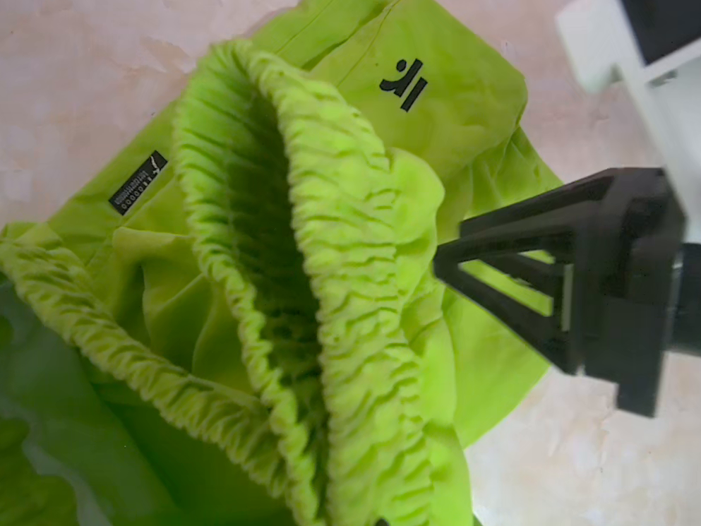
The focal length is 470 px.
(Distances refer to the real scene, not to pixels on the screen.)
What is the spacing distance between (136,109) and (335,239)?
9.84 inches

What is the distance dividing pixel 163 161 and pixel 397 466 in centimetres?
24.2

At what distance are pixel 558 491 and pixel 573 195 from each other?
0.856 ft

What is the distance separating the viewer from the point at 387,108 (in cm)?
31.5

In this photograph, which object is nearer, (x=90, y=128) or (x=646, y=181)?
(x=646, y=181)

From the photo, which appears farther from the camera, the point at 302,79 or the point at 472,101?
the point at 472,101

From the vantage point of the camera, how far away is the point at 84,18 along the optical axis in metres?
0.281

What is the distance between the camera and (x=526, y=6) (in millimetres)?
404

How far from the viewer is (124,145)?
28.0cm

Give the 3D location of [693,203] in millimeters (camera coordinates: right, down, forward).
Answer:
(112, -18, 157)

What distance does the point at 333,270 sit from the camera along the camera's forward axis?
0.273 ft

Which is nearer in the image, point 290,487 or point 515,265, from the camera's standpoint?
point 290,487

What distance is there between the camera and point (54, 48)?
27.4 cm

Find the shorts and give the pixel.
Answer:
[94, 440]

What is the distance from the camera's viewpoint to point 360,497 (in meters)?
0.078

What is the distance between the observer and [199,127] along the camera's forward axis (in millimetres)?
95

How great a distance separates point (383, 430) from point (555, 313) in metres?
0.130

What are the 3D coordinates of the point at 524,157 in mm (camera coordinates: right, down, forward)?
(123, -70, 340)
